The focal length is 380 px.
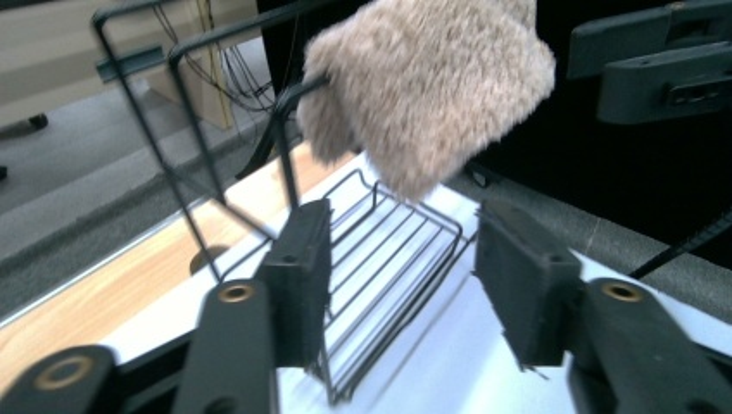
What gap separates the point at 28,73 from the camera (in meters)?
1.005

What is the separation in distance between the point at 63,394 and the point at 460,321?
33.5cm

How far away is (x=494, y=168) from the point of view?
1.346 metres

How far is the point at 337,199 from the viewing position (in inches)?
17.80

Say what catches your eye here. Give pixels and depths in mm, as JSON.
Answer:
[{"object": "rack", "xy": [380, 259], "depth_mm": 393}, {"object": "towel", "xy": [432, 85], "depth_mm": 133}]

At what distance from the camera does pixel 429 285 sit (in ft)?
1.229

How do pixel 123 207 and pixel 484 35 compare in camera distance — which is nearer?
pixel 484 35

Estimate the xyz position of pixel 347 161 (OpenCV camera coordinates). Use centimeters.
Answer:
(-2.5, -6.2, 50.6)

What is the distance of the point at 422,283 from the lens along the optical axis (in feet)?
1.230

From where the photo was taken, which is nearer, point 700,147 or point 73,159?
point 700,147

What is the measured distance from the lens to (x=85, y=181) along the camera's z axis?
4.356 feet

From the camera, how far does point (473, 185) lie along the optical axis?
4.553 ft

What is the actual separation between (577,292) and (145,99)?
2059 mm

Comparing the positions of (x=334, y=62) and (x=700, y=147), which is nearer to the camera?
(x=334, y=62)

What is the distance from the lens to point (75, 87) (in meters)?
1.104

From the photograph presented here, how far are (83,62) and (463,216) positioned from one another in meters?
1.224

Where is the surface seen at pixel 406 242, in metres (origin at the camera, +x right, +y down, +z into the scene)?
(0.043, 0.038, 0.406)

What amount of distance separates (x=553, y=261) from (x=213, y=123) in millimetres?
1736
